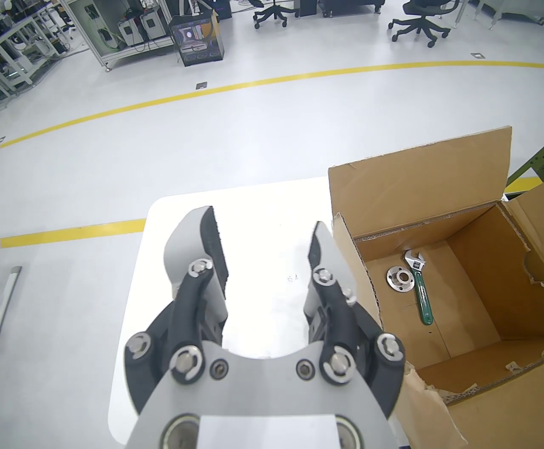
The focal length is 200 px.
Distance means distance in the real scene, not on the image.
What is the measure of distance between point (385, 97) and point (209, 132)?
1.52 meters

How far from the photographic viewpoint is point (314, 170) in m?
1.37

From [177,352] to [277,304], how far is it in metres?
0.41

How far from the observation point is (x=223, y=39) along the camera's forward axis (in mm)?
2482

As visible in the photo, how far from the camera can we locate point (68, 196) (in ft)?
4.97

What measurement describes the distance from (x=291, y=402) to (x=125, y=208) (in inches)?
66.10

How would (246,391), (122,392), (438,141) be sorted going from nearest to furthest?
(246,391) < (438,141) < (122,392)

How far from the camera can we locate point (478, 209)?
1.061 ft

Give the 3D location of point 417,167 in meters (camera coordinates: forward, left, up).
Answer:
(0.292, -0.227, 0.088)

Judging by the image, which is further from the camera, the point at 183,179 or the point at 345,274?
the point at 183,179

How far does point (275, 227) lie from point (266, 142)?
3.936ft

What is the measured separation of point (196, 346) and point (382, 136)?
179.4 centimetres

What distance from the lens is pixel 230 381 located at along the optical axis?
0.06 m

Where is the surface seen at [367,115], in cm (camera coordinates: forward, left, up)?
(157.9, -81.9, 89.3)

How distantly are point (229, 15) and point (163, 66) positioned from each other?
4.777 feet

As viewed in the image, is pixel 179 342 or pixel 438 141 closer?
pixel 179 342

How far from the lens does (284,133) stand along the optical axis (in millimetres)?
1568

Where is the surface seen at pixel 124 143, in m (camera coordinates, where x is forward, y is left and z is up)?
(1.716, 1.222, 0.725)

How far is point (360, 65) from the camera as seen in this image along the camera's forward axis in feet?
6.33

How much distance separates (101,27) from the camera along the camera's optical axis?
2095 millimetres

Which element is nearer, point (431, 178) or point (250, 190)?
point (431, 178)

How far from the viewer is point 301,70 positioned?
196.9cm

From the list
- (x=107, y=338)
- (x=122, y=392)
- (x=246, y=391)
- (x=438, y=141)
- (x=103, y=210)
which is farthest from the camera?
(x=103, y=210)
